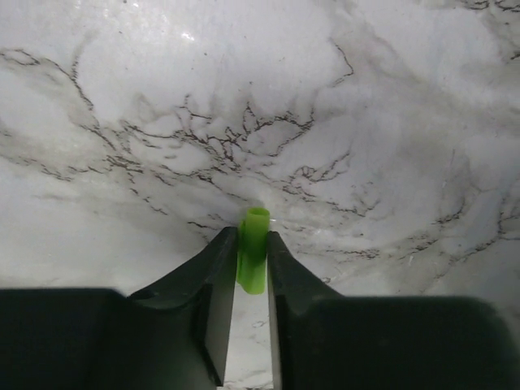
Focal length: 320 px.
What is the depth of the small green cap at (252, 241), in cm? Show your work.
True size: about 4.2 cm
Endpoints: (249, 293), (255, 208)
Apparent size = sqrt((255 - 249)^2 + (293 - 208)^2) = 85 px
Depth = focal length * true size / apparent size = 320 * 4.2 / 85 = 15.8 cm
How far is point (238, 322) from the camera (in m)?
0.17
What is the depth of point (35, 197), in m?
0.13
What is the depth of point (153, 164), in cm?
13.3
